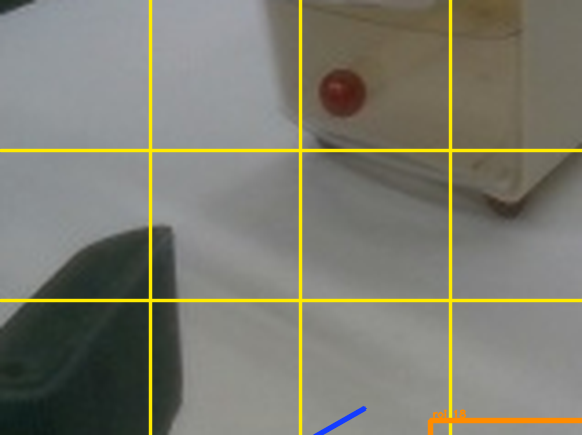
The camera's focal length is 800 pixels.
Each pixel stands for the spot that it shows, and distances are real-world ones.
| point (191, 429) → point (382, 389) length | 2.4 inches |
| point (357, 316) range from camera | 10.9 inches |
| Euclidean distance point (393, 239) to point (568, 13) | 4.1 inches |
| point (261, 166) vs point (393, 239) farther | point (261, 166) |
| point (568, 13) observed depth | 10.4 inches |
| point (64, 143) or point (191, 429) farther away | point (64, 143) |
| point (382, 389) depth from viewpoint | 9.8 inches |
